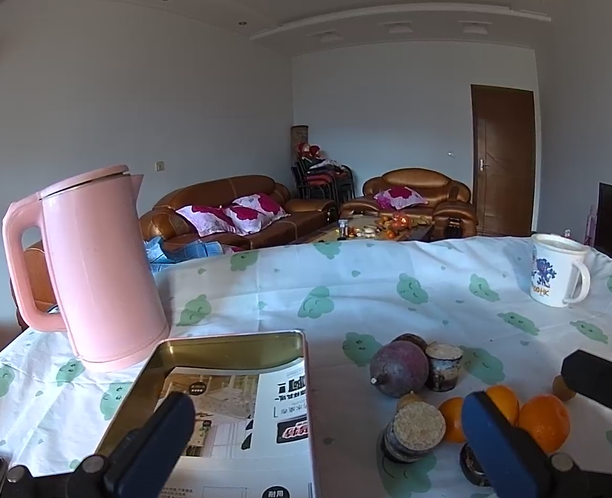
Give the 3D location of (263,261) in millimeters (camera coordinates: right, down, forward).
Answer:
(-66, 18, 493)

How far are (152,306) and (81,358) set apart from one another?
4.78 inches

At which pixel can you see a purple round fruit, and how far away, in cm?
(399, 368), 23.6 cm

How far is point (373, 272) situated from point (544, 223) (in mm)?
4116

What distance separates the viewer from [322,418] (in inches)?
9.31

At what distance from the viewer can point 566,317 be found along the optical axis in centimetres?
34.4

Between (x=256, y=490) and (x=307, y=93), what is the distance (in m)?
5.04

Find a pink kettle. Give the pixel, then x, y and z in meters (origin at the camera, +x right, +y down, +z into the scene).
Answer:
(99, 269), at (-0.229, 0.013, 0.305)

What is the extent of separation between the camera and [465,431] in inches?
3.50

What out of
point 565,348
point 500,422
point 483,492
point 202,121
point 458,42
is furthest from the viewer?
point 458,42

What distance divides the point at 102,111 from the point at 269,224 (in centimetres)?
188.2

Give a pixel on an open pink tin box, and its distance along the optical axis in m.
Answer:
[226,448], 0.206 m

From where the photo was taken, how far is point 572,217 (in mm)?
2521

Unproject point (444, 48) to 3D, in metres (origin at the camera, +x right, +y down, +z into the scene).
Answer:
(1.803, -2.878, 3.535)

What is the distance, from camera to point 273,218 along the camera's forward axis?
312.7 cm

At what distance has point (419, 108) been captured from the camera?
12.862ft

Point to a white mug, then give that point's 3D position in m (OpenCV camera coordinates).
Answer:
[558, 270], at (0.365, 0.015, 0.363)

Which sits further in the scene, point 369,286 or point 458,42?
point 458,42

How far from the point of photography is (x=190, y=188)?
9.346 ft

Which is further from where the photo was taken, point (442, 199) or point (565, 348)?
point (442, 199)

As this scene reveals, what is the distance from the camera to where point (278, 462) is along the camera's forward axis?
192 mm
